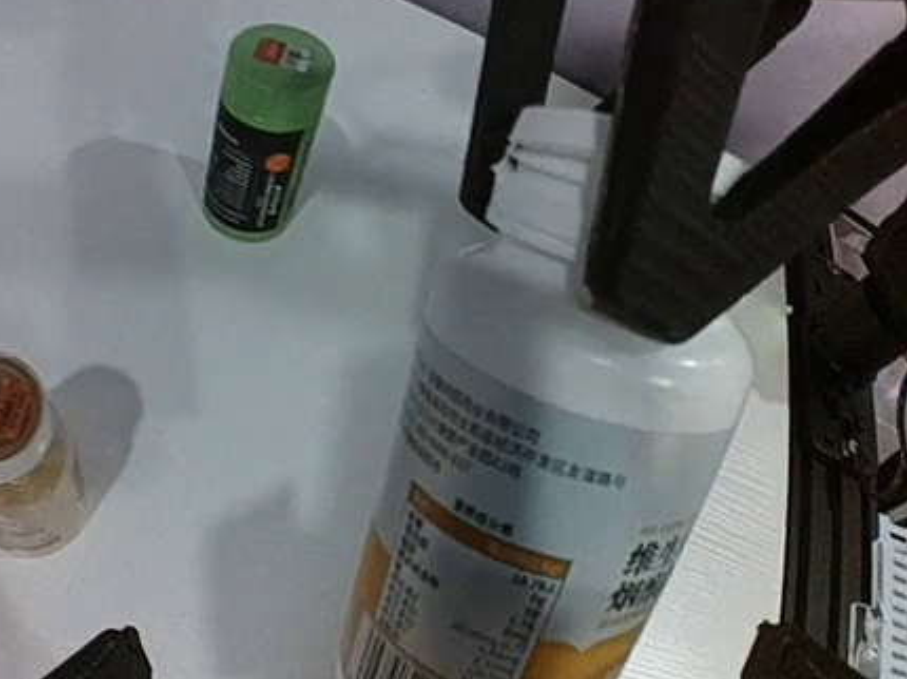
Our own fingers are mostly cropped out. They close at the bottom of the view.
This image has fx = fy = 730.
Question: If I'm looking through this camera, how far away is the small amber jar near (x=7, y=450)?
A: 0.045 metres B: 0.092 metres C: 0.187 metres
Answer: C

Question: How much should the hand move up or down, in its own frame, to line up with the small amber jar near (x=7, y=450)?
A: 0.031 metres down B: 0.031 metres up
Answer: A

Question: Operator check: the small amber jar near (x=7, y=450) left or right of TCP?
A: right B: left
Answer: B

